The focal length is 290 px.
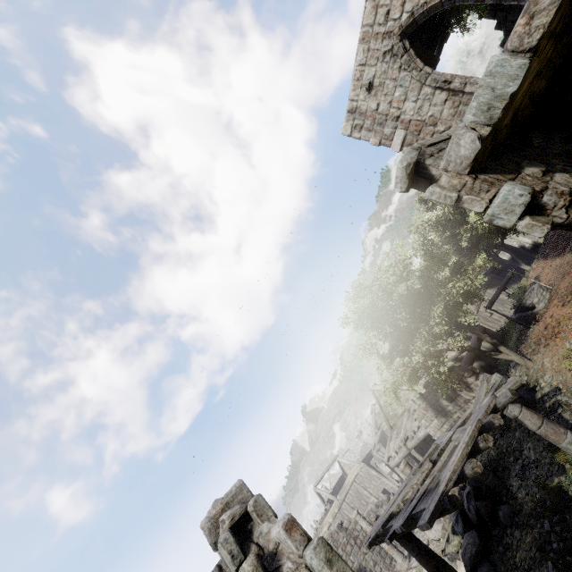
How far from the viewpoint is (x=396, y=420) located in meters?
23.9

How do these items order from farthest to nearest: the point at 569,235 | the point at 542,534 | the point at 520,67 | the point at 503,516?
1. the point at 569,235
2. the point at 503,516
3. the point at 542,534
4. the point at 520,67

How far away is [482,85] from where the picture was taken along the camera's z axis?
3.87m

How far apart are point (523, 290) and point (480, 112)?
18.8 m

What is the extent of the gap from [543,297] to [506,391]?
7.57 meters

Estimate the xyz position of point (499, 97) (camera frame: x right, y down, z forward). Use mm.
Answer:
(2839, -2505, 3809)

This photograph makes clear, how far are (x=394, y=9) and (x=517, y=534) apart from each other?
15.7m

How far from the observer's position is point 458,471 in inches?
246

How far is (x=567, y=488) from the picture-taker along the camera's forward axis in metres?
7.42

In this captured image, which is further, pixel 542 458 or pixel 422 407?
pixel 422 407

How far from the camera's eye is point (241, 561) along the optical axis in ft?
10.9

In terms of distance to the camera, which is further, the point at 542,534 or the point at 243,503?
the point at 542,534

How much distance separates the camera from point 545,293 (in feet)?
42.1

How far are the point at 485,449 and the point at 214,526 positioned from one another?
6389 mm

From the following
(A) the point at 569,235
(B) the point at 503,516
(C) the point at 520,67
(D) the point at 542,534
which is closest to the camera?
(C) the point at 520,67

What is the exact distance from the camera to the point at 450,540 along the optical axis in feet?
35.8

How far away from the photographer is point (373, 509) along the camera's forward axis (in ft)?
74.7

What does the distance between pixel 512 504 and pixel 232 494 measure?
9.93 m

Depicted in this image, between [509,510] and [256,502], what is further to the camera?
[509,510]

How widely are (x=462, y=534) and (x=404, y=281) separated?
8.96 meters

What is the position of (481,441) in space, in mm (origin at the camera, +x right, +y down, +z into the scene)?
(4652, 3715, 6812)

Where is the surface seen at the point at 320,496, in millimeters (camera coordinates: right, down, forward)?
(4534, 27736, 37688)

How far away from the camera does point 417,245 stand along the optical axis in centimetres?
1250
